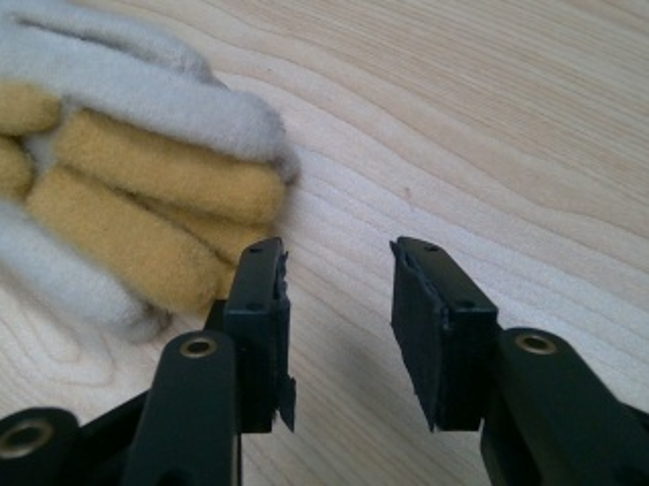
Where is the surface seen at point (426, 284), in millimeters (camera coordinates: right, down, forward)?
(18, 7, 79)

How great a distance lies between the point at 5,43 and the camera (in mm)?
125

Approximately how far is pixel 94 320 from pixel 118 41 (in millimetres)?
86

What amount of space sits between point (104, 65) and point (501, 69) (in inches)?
5.55

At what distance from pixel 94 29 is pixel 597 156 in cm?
17.0

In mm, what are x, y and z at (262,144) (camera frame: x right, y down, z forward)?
(-18, -28, 125)

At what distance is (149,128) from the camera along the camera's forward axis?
12.2cm

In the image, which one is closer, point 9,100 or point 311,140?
point 9,100

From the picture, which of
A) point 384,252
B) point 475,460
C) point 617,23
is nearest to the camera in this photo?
point 475,460

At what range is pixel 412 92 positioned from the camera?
169mm

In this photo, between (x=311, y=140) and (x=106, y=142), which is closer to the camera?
(x=106, y=142)

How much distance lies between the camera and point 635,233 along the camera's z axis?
0.143 meters

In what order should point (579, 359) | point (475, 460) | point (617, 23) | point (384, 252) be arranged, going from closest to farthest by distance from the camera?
1. point (579, 359)
2. point (475, 460)
3. point (384, 252)
4. point (617, 23)

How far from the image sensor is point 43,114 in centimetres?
12.1

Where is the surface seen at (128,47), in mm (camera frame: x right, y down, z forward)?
(-60, -60, 132)

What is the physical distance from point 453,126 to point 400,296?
0.092m

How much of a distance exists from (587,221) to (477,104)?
0.185 ft

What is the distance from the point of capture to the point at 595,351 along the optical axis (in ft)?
0.421

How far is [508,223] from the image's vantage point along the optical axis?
14.5 centimetres

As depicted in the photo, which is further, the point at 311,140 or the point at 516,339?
the point at 311,140

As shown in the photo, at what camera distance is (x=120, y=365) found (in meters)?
0.127

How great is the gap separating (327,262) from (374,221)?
2.1 centimetres

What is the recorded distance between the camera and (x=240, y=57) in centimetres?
18.0
